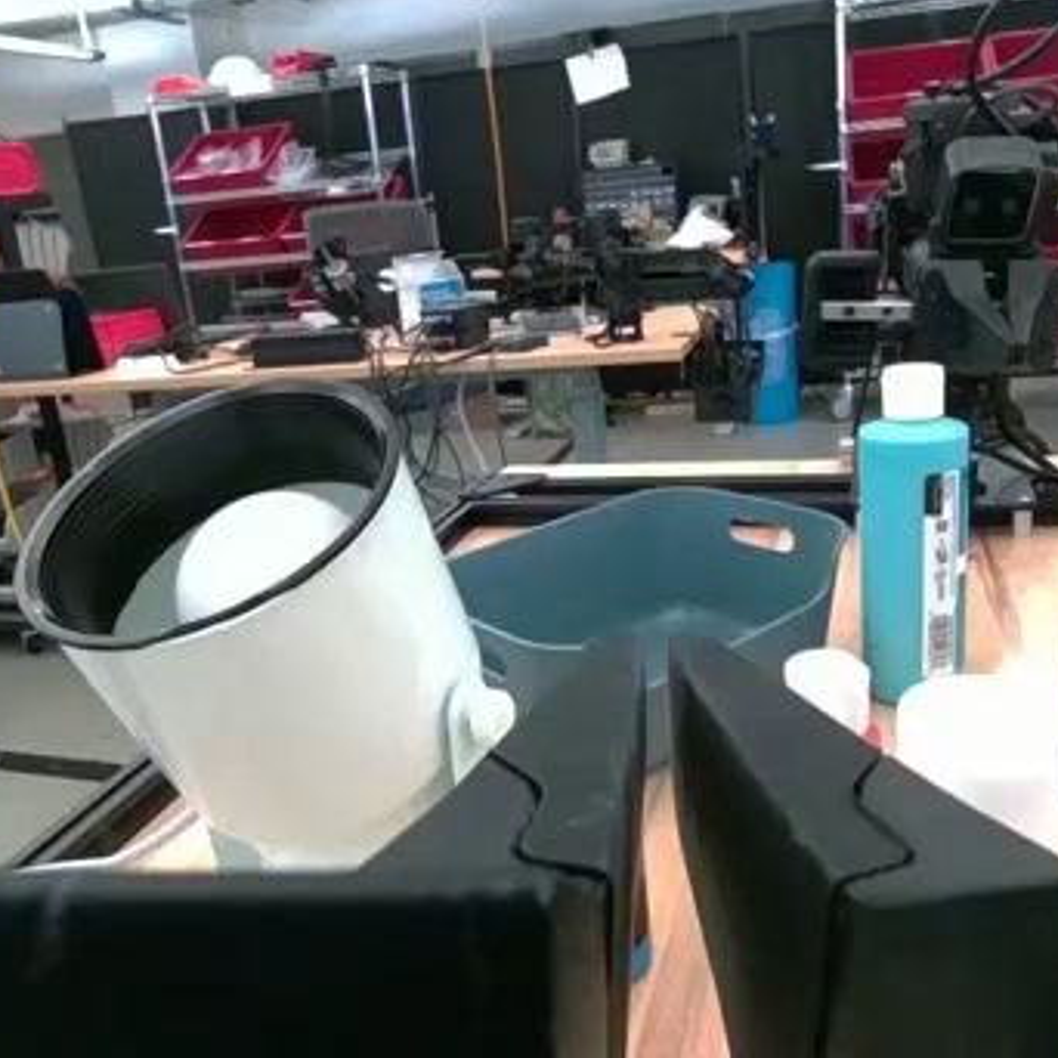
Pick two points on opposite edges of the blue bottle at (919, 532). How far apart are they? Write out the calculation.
Real size ≈ 4.7 cm
Opposite edges: (861, 532), (966, 532)
Size in the image = 966 − 861 = 105 px
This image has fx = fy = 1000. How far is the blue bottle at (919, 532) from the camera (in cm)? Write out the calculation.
Distance from the camera = focal length × real size ÷ size in the image = 1000 × 4.7 ÷ 105 = 44.8 cm
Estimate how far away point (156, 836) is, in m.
0.439
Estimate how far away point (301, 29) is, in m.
5.127
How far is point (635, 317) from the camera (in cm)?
219.7
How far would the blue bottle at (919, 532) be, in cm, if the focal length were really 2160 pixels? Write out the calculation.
Distance from the camera = focal length × real size ÷ size in the image = 2160 × 4.7 ÷ 105 = 96.7 cm
